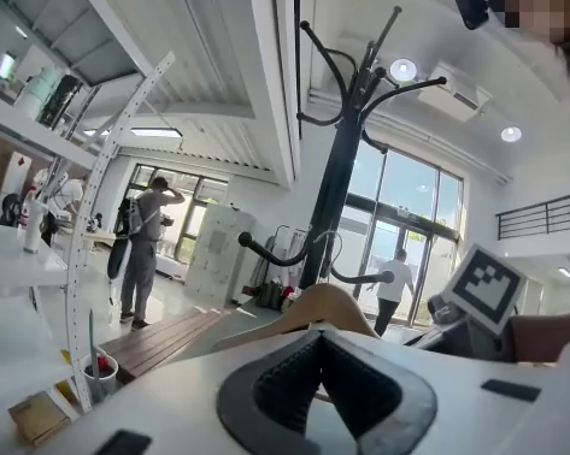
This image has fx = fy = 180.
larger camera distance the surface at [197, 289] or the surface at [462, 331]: The surface at [197, 289]
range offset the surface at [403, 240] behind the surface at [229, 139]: 0.6 metres
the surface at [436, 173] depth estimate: 3.9 metres
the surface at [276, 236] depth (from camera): 3.5 metres
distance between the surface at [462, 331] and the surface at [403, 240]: 4.5 metres
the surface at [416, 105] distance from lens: 3.4 metres
